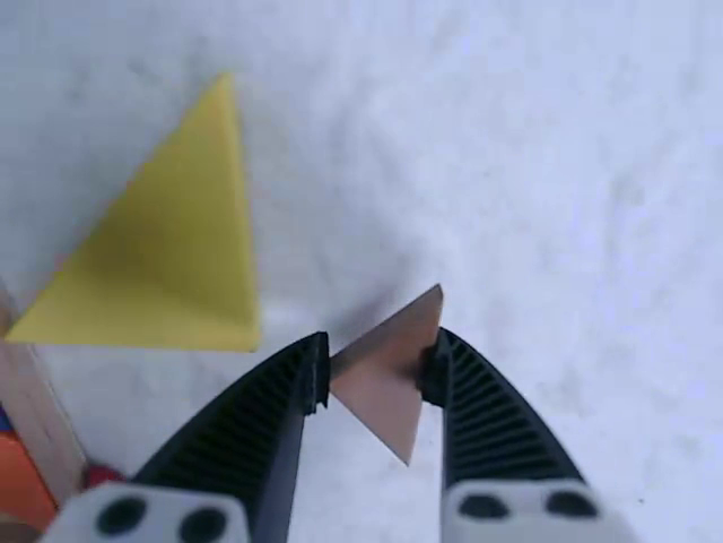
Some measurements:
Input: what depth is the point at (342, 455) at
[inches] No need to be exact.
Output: 6 in
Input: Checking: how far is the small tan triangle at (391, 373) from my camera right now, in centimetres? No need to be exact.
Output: 12 cm
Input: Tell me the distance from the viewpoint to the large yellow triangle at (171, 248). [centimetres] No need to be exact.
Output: 13 cm
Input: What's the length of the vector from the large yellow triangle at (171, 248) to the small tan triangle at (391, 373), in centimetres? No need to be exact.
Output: 6 cm
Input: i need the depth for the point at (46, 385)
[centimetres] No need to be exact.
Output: 15 cm
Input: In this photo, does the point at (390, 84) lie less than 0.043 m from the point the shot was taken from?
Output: no
